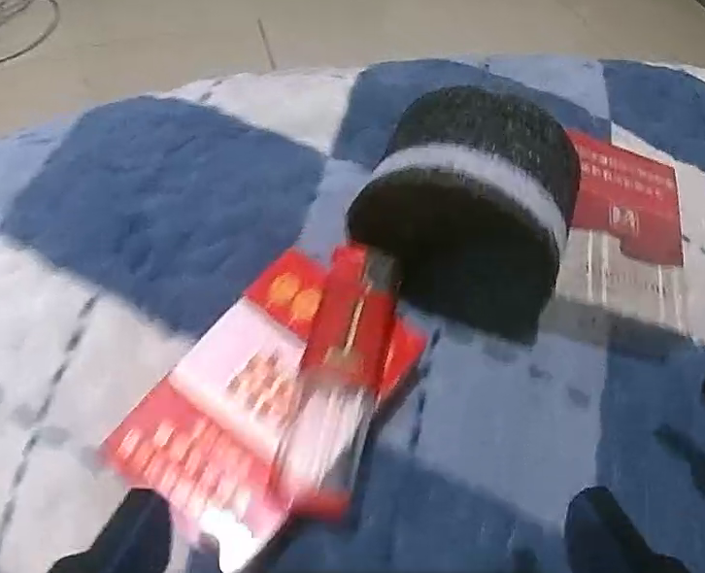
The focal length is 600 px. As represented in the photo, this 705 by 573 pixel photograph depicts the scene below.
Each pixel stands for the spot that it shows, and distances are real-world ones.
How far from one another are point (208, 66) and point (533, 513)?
3.603 feet

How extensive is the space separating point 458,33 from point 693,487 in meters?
1.251

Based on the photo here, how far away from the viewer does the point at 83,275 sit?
0.690ft

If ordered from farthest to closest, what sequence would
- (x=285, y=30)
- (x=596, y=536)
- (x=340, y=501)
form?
(x=285, y=30), (x=340, y=501), (x=596, y=536)

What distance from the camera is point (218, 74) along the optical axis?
1.083 metres

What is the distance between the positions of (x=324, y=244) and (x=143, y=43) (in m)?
1.117

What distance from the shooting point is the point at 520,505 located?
17.9 cm

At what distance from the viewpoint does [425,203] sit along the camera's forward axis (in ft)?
0.560

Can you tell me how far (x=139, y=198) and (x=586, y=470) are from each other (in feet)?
0.643

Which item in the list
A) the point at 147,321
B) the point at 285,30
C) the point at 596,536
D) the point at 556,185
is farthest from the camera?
the point at 285,30

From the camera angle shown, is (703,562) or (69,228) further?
(69,228)

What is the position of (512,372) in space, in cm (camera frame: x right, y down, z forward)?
(5.5, 2.9, 20.3)

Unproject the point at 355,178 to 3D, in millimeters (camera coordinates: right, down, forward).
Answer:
(1, -44, 244)

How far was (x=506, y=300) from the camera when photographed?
0.195 metres

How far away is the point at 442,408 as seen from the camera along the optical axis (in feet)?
0.638

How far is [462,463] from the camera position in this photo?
18.5 centimetres

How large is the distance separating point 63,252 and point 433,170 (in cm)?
14.4

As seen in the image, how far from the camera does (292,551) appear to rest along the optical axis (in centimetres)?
16.9

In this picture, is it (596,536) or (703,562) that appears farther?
(703,562)

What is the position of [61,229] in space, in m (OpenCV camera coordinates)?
(-0.116, -0.025, 0.220)

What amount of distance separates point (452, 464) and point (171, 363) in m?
0.098

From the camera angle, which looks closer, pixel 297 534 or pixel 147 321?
pixel 297 534

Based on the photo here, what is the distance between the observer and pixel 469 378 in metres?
0.201
